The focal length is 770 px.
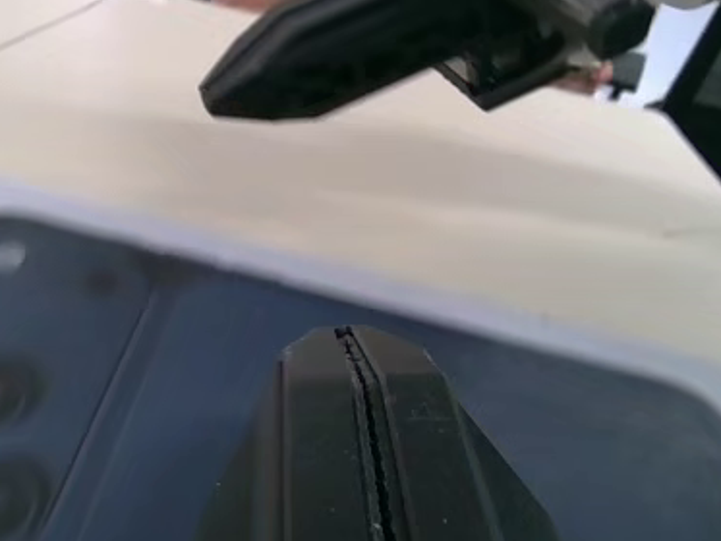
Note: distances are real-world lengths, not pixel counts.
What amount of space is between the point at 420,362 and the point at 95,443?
0.274 feet

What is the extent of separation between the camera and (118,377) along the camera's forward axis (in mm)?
151

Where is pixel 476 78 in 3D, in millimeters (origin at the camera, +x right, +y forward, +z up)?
(31, 213, 52)

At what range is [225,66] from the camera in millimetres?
199

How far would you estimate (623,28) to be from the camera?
174mm

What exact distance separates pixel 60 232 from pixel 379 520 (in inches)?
6.09

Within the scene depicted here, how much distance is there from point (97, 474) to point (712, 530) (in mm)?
133

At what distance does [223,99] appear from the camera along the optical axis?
196 millimetres

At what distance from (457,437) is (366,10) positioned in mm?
149

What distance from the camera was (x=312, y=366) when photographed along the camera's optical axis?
7.9cm

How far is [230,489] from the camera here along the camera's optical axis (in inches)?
2.69

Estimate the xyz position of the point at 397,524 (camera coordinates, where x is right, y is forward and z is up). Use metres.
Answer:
(0.003, 0.061, -0.020)

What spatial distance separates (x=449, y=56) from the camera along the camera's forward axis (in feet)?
0.688

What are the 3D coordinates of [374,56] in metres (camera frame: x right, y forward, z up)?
(0.003, 0.201, 0.056)

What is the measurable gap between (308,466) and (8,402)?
0.102m

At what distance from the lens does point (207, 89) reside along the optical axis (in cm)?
19.8

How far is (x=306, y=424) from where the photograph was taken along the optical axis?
0.069 m
